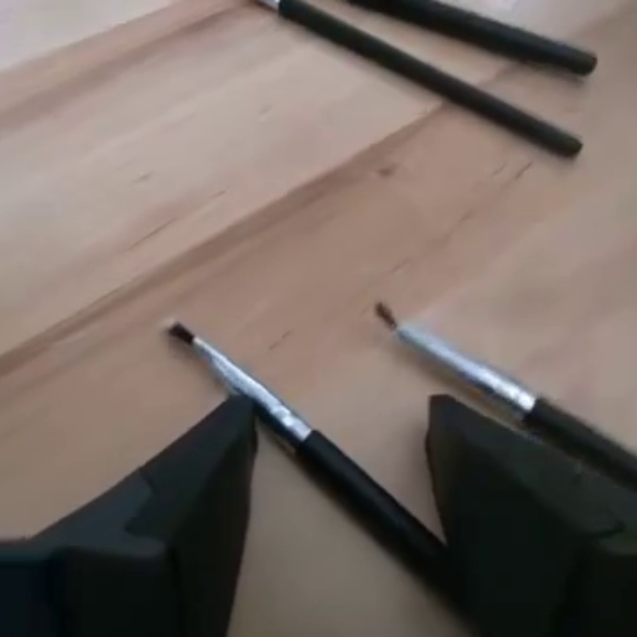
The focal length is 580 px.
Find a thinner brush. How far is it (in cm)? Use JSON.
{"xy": [377, 510], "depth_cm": 9.6}
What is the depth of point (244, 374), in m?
0.11
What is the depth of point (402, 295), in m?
0.12
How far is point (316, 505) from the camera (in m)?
0.10
